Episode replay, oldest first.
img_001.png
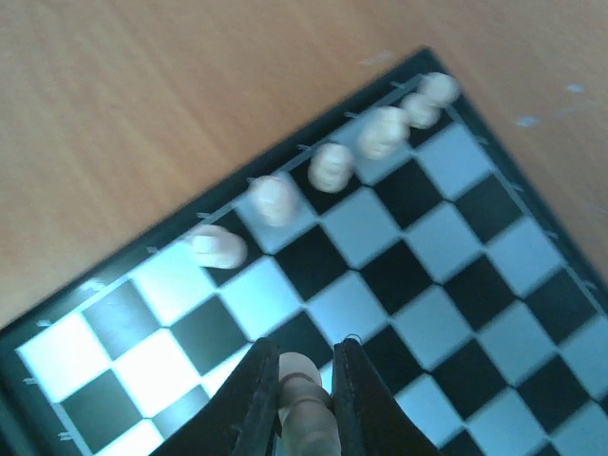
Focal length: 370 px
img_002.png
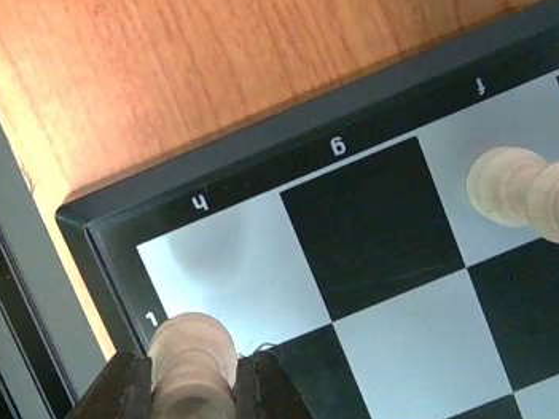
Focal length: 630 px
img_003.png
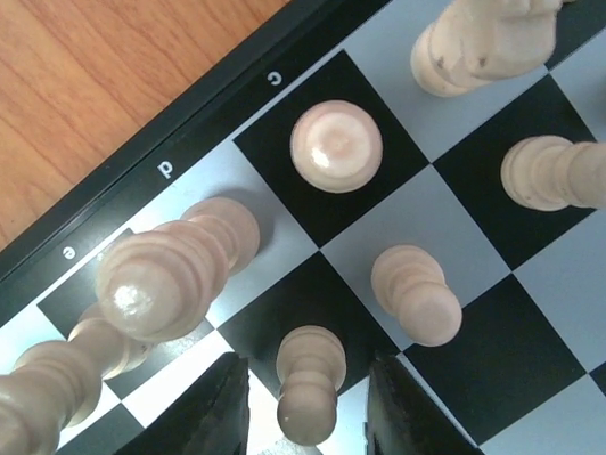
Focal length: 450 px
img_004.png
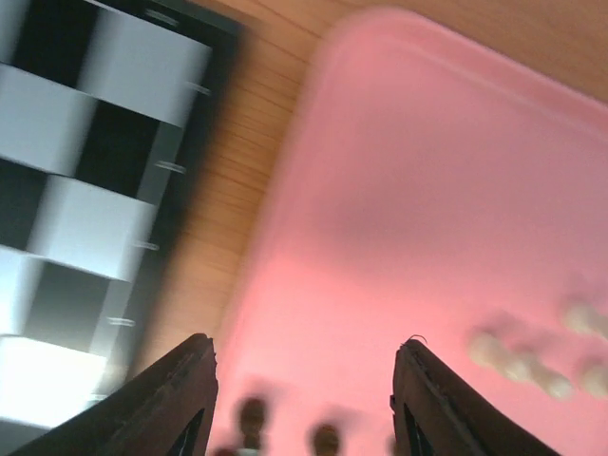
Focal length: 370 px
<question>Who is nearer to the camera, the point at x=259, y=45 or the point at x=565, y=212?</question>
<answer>The point at x=259, y=45</answer>
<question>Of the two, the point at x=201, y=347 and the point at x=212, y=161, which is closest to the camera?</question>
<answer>The point at x=201, y=347</answer>
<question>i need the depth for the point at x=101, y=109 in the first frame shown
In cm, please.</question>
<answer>21.2 centimeters</answer>
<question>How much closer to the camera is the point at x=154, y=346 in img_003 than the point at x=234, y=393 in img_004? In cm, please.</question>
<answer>6.2 centimeters</answer>
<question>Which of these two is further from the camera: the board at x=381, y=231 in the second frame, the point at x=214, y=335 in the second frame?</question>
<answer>The board at x=381, y=231 in the second frame</answer>
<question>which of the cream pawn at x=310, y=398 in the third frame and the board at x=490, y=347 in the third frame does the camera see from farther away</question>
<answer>The board</answer>
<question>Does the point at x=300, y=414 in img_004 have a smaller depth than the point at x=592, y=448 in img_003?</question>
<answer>No</answer>
